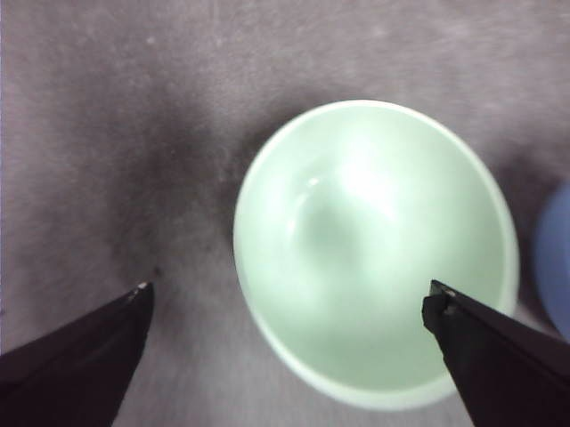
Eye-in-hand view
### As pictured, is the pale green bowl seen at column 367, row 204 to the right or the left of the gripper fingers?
right

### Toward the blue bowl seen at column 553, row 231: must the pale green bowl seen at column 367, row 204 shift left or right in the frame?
right

